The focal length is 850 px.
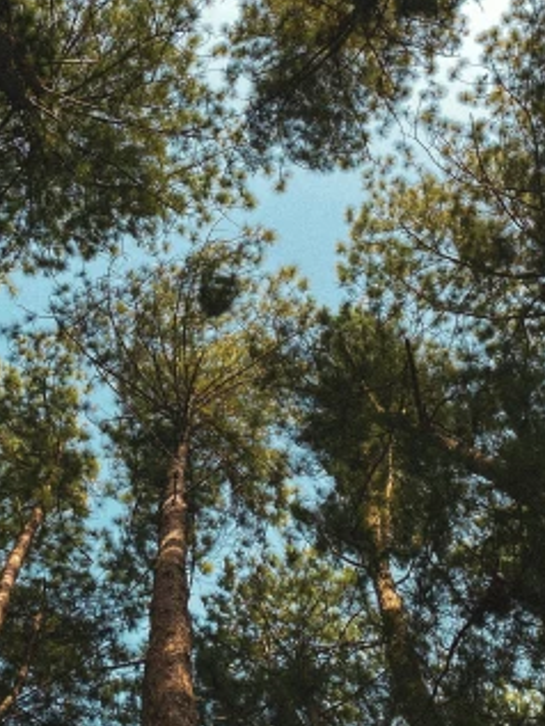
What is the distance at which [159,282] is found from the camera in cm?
966

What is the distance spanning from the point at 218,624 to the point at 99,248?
12.4 feet

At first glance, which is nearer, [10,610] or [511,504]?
[511,504]

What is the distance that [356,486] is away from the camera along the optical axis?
7026mm

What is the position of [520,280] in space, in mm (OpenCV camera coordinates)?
(1893, -656, 6794)

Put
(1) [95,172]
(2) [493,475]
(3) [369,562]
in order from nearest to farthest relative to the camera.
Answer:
(2) [493,475]
(3) [369,562]
(1) [95,172]

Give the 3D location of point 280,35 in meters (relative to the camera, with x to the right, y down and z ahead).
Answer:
(0.06, -2.93, 7.48)

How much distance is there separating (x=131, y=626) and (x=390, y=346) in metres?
3.81

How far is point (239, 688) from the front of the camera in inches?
233

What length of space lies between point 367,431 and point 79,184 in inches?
138

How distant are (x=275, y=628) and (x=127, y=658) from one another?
1.65m

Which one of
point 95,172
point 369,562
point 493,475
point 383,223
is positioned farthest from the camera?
point 383,223

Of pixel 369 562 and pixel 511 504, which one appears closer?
pixel 511 504

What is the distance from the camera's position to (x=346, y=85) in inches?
294

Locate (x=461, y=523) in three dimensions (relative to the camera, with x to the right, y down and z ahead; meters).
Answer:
(1.17, 1.00, 5.60)

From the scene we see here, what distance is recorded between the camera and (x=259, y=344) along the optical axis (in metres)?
10.3

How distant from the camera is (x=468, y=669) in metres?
5.01

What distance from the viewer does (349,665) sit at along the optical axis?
603 centimetres

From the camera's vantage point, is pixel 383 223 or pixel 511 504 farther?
pixel 383 223

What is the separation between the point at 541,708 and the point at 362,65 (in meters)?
5.25

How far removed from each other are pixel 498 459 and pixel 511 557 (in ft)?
1.83

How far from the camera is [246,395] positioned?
10.1m

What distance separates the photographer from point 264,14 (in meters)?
7.67
